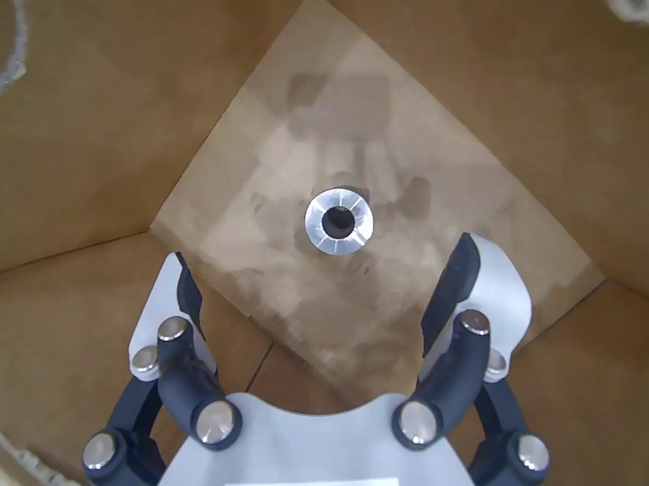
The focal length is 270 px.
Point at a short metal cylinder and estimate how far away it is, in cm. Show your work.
Pixel: (339, 218)
Endpoints: (305, 221), (373, 221)
Size in the image = 373 − 305 = 68 px
Actual size ≈ 4.0 cm
Distance from the camera = focal length × actual size ÷ size in the image = 270 × 4.0 ÷ 68 = 15.9 cm
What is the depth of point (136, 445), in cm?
6.6
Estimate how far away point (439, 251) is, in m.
0.207
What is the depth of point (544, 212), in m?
0.189
